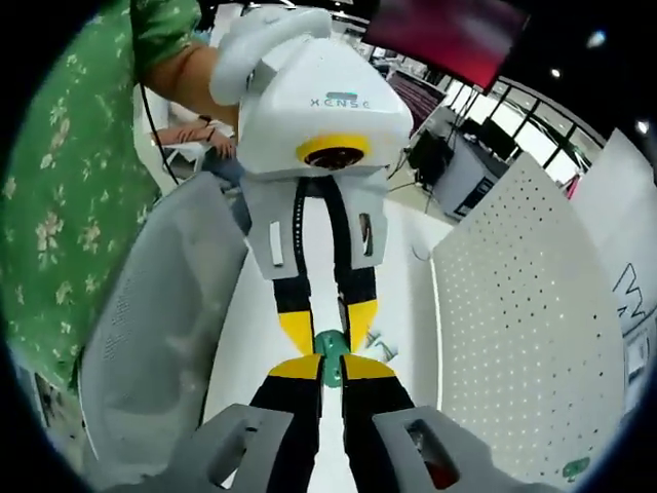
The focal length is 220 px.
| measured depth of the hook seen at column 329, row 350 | 145 millimeters |
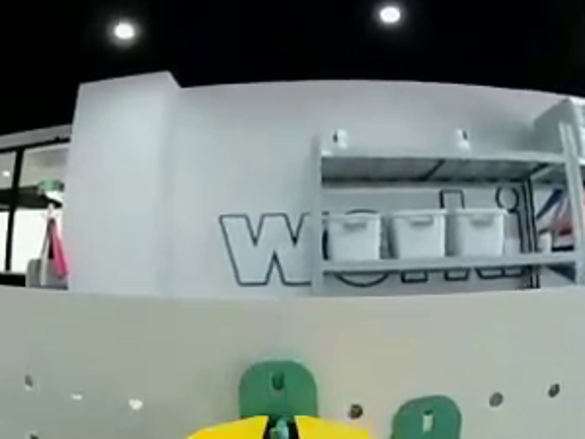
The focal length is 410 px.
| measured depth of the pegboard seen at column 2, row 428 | 132 millimeters |
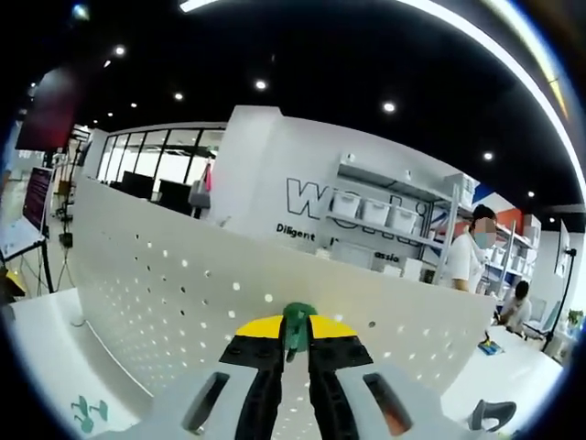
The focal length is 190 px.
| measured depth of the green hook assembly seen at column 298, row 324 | 124 millimeters |
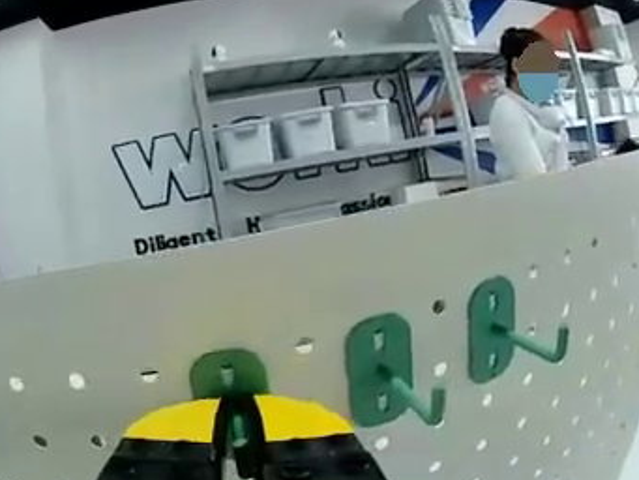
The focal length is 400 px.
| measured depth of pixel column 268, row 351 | 125 millimeters |
